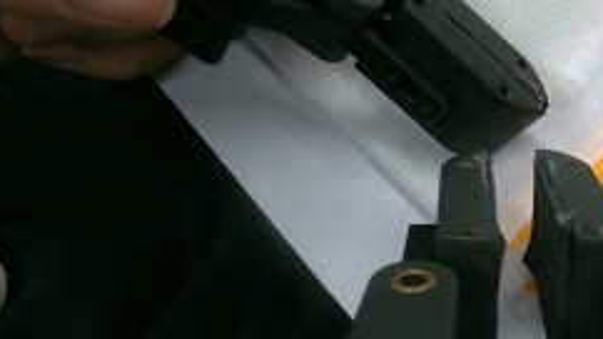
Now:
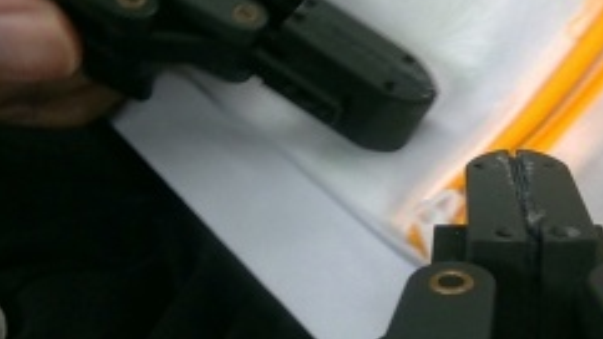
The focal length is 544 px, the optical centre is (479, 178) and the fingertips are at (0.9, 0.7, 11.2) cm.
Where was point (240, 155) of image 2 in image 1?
[302, 137]
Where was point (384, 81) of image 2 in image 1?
[499, 84]
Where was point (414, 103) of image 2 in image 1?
[526, 113]
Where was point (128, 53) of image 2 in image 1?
[228, 13]
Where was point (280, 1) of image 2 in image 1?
out of view
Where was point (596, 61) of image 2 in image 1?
out of view
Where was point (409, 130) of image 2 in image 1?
[506, 140]
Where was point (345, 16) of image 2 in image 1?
[463, 6]
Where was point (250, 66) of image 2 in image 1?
[351, 45]
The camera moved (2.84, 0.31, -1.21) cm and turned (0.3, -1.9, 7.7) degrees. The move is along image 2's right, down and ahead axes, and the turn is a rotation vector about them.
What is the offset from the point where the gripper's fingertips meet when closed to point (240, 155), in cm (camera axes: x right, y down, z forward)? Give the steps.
Same point in image 1: (302, 137)
Lens distortion: small
With the camera's turn undone = (302, 137) rotated by (-0.3, 1.9, -7.7) degrees = (318, 163)
Parallax in x = 318 − 240 = 78 px
Pixels from centre = 318 − 479 = -161 px
Depth = (focal length × move right − pixels from centre × move ahead) / parallax = (544 × 2.84 − (-161) × (-1.21)) / 78 = (1544.96 − 194.81) / 78 = 1350.15 / 78 = 17.3 cm
Right of the camera = (x − centre x) × depth / focal length = (240 − 479) × 17.3 / 544 = -7.6 cm
Down from the camera = (y − centre y) × depth / focal length = (155 − 178) × 17.3 / 544 = -0.7 cm
Offset = (right, down, depth) − fingertips = (-7.6, -0.7, 17.3) − (0.9, 0.7, 11.2) = (-8.5, -1.4, 6.1) cm
Between the fingers? no
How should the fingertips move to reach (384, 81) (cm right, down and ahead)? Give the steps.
Same point in image 1: (499, 84)
Lens distortion: small
With the camera's turn undone = (499, 84) rotated by (-0.3, 1.9, -7.7) degrees = (504, 84)
Parallax in x = 504 − 384 = 120 px
Pixels from centre = 504 − 479 = 25 px
Depth = (focal length × move right − pixels from centre × move ahead) / parallax = (544 × 2.84 − 25 × (-1.21)) / 120 = (1544.96 − (-30.25)) / 120 = 1575.21 / 120 = 13.1 cm
Right of the camera = (x − centre x) × depth / focal length = (384 − 479) × 13.1 / 544 = -2.3 cm
Down from the camera = (y − centre y) × depth / focal length = (81 − 178) × 13.1 / 544 = -2.3 cm
Offset = (right, down, depth) − fingertips = (-2.3, -2.3, 13.1) − (0.9, 0.7, 11.2) = (-3.2, -3.0, 1.9) cm
Between the fingers? no
